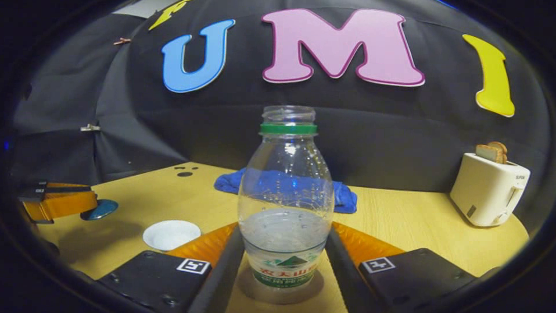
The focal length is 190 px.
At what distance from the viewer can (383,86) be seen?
0.334 meters

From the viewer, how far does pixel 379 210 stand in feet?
1.066

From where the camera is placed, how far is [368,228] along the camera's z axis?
10.72 inches

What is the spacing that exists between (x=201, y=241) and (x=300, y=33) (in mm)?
483

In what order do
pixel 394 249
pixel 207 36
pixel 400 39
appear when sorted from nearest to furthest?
1. pixel 394 249
2. pixel 400 39
3. pixel 207 36

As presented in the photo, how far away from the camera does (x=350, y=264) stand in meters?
0.079

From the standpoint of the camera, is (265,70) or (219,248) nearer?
(219,248)

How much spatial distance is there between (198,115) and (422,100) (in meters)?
0.623

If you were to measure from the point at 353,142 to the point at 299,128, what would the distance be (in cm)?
35.2

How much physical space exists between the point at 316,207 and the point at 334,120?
0.349 meters

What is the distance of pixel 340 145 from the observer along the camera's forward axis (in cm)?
42.4

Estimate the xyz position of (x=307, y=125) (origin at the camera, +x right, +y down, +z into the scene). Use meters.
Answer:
(0.016, -0.019, 0.100)

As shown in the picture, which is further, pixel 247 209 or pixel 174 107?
pixel 174 107

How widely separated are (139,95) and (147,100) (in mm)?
44

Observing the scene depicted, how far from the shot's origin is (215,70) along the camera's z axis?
462mm

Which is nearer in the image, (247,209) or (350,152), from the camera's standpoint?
(247,209)

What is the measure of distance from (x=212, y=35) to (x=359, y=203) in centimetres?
66.1

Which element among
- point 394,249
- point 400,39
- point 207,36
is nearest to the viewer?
point 394,249

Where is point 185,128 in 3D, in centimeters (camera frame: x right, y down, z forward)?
(-31.4, -10.8, 56.6)

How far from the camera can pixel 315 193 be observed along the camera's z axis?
0.329 feet

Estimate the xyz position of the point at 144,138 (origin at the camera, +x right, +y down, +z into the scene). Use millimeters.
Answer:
(-488, -76, 547)

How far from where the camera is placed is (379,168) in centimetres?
40.7

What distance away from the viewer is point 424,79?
0.286 metres
